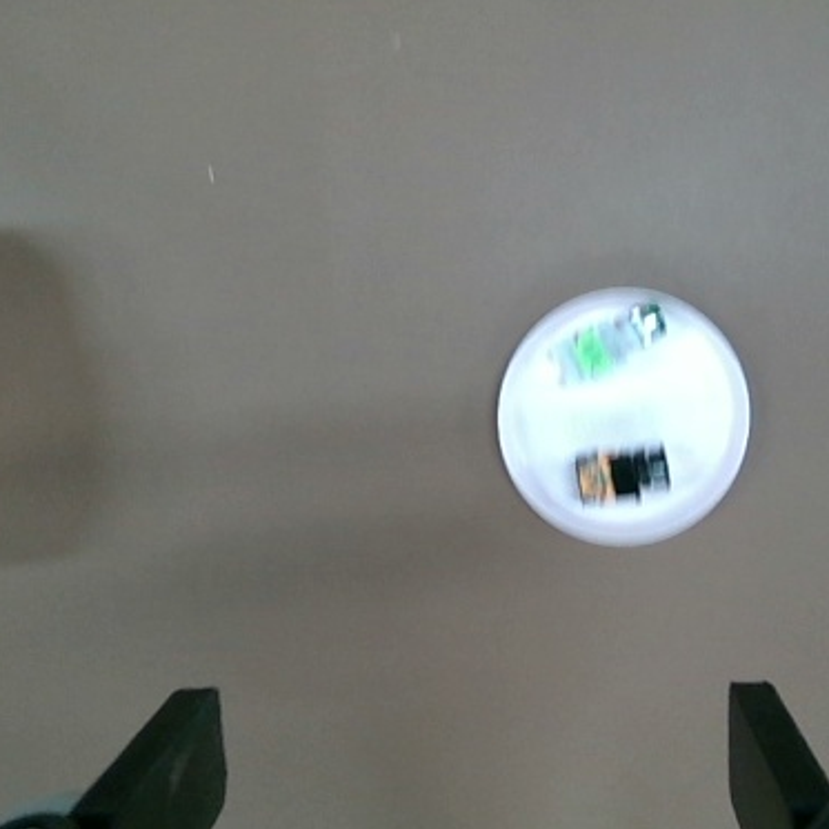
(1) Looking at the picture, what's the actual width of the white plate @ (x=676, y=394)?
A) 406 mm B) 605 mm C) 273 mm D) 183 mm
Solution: D) 183 mm
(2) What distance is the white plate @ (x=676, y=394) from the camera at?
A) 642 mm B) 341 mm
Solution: A) 642 mm
